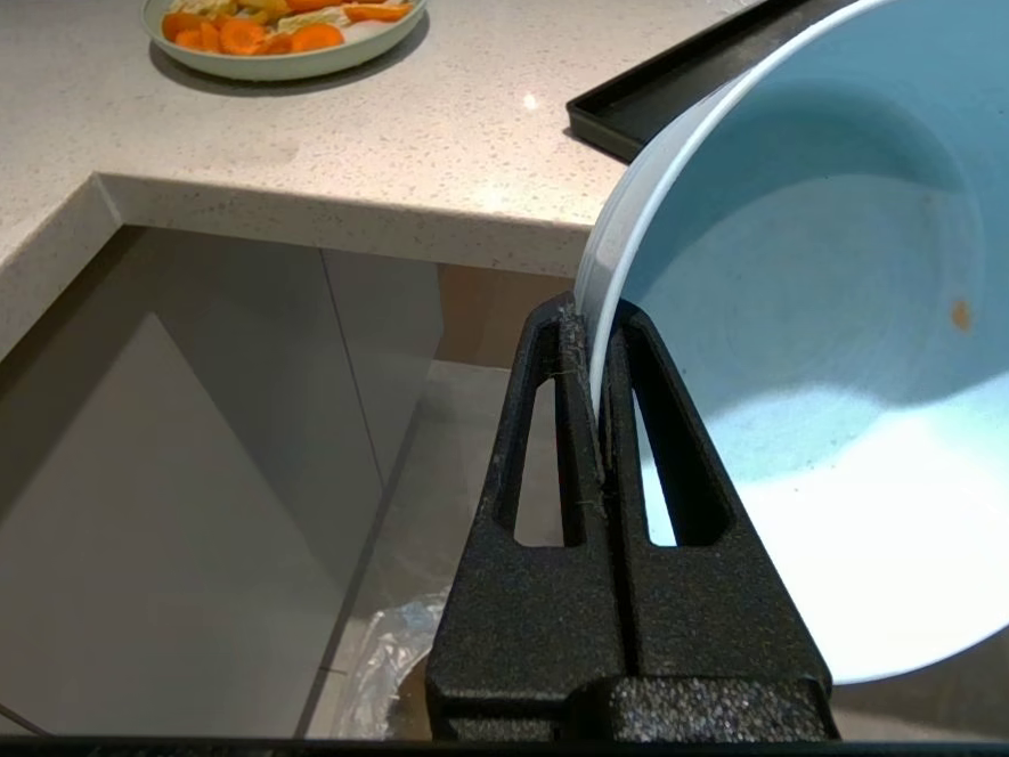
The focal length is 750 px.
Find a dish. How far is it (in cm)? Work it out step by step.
Pixel: (286, 11)
Edges: (144, 9), (422, 14)
Apparent size = √((422 − 144)² + (14 − 9)²) = 278 px
Real size ≈ 18.9 cm
Depth = focal length × real size ÷ apparent size = 750 × 18.9 ÷ 278 = 51.0 cm
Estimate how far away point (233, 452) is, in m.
0.653
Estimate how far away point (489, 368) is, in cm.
138.8
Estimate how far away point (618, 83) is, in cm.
46.3
